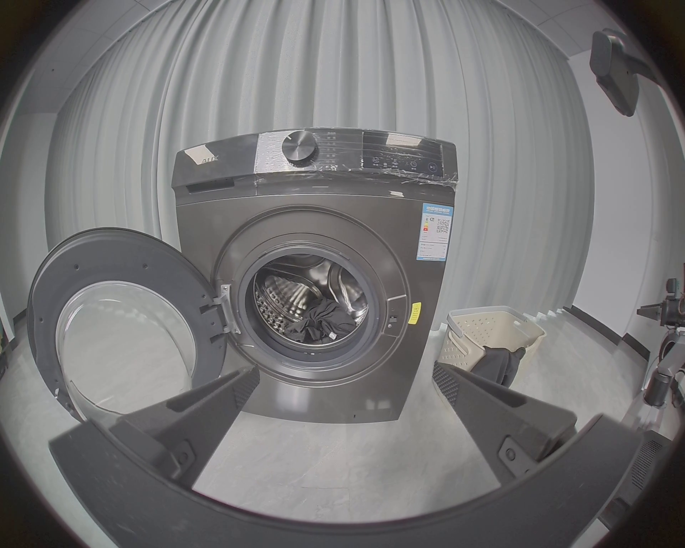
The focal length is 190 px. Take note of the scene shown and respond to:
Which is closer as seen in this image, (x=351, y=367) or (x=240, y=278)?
(x=240, y=278)

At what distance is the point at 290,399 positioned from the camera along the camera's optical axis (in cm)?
49.4

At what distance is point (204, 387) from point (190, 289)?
0.336m

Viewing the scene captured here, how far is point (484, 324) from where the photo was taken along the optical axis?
0.686 metres

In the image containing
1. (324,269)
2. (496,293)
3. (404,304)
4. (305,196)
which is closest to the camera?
(305,196)

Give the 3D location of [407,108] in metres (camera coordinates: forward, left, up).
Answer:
(0.696, -0.322, 0.819)

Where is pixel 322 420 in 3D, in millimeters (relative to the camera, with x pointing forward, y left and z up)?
(534, 69, -510)

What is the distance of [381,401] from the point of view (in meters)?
0.496

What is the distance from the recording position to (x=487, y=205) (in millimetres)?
814

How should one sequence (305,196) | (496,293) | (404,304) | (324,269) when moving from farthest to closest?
(496,293) → (324,269) → (404,304) → (305,196)

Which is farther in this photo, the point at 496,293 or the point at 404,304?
the point at 496,293

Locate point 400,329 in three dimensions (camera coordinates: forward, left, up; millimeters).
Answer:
(412, -137, -130)

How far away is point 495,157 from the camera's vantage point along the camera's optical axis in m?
0.723

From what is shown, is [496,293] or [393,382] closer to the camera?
[393,382]

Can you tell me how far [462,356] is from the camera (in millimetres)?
517

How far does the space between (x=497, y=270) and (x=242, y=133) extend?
162.4 centimetres

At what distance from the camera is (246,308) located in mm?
402

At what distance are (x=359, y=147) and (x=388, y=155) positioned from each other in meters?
0.051

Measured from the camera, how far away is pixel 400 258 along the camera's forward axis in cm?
35.1

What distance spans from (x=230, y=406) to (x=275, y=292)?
2.240ft

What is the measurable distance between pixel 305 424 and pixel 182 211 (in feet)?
2.440

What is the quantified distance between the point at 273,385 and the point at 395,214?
1.812 feet

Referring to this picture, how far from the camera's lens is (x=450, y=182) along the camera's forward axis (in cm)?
28.9
